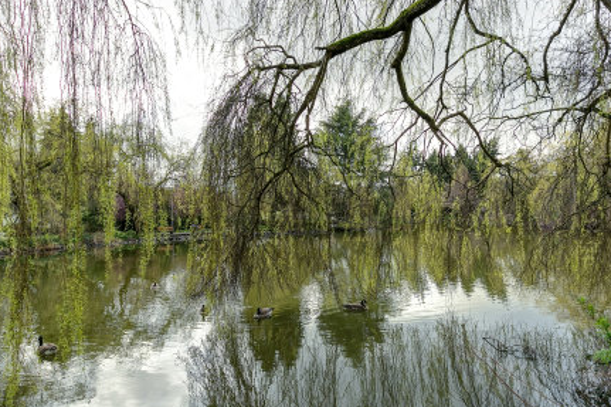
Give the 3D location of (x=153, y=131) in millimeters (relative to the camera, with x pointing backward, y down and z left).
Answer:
(-1525, -249, 523)

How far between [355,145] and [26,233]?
2.40 metres

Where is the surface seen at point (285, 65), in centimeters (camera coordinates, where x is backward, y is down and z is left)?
(-225, -70, 10)

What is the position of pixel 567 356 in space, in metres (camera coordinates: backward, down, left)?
(-4.34, 1.49, -2.55)

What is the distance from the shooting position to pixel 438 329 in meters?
5.36

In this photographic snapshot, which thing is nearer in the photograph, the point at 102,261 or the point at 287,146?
the point at 287,146

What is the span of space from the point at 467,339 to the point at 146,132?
4463 millimetres

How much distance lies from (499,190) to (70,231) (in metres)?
3.63

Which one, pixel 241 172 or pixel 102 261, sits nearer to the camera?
pixel 241 172

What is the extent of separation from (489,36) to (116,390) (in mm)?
4255

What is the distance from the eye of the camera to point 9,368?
1.35 metres

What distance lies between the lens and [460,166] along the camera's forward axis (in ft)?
12.7

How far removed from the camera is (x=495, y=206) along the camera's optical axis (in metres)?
4.09

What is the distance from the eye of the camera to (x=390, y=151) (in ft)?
9.95

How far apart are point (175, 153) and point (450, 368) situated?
10.5ft

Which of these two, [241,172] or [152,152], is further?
[241,172]

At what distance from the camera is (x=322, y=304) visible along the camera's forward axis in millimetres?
7247

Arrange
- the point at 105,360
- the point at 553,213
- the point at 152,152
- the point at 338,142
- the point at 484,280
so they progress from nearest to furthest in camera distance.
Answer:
the point at 152,152 < the point at 338,142 < the point at 553,213 < the point at 105,360 < the point at 484,280

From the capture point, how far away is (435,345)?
4866mm

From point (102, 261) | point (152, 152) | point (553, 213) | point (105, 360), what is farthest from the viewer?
point (102, 261)

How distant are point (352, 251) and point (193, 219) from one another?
1.45m

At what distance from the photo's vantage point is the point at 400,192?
353cm

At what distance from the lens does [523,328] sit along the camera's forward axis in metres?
5.32
